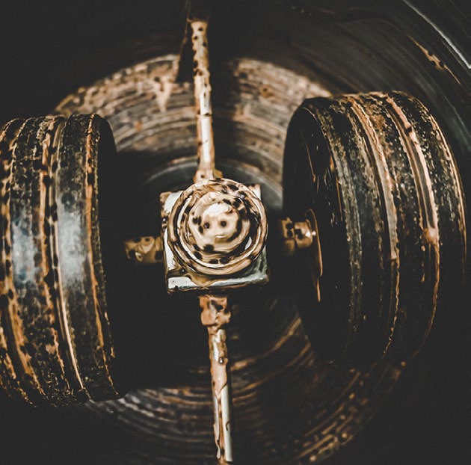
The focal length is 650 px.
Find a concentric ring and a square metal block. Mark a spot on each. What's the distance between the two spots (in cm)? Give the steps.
Concentric ring: at (217, 227), depth ≈ 39.6 cm
Square metal block: at (199, 279), depth ≈ 43.3 cm
Offset in the image plane ≈ 3.7 cm
Depth offset = 43.3 - 39.6 = 3.7 cm
Straight-line distance = sqrt(offset in the image plane^2 + depth offset^2) = sqrt(3.7^2 + 3.7^2) = 5.2 cm
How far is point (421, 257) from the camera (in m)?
0.433
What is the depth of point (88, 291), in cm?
41.0
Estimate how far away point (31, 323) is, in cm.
40.9
